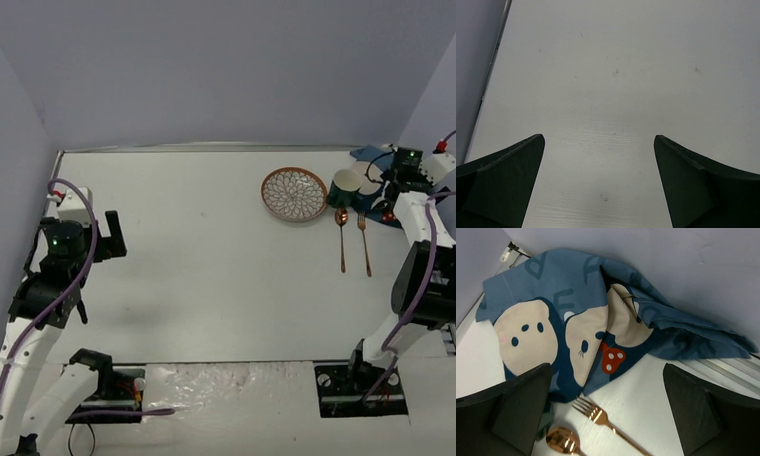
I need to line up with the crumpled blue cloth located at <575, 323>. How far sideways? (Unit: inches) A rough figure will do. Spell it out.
Two inches left.
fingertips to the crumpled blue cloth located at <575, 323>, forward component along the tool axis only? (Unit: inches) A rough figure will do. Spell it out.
Five inches.
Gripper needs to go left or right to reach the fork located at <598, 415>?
Left.
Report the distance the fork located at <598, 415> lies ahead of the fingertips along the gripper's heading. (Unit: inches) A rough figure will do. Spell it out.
One inch.
